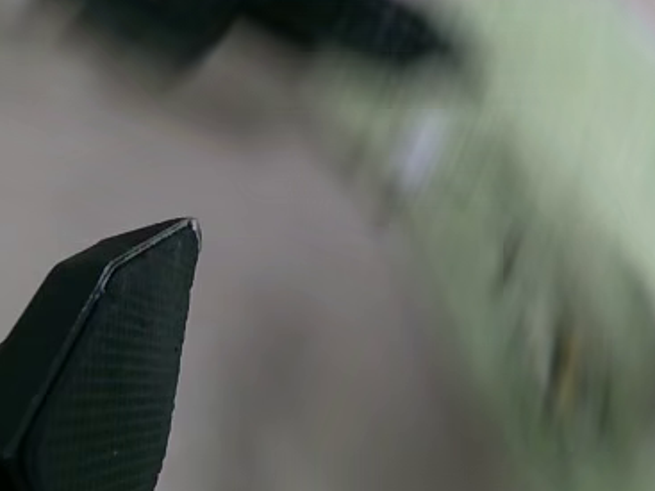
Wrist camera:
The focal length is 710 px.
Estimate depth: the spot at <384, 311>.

Maybe 0.178m.

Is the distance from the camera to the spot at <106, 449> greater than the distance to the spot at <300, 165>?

no

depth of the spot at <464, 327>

Somewhere near 0.178m.

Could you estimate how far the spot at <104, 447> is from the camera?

Estimated at 0.073m.

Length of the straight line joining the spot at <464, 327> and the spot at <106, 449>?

They're about 0.119m apart.

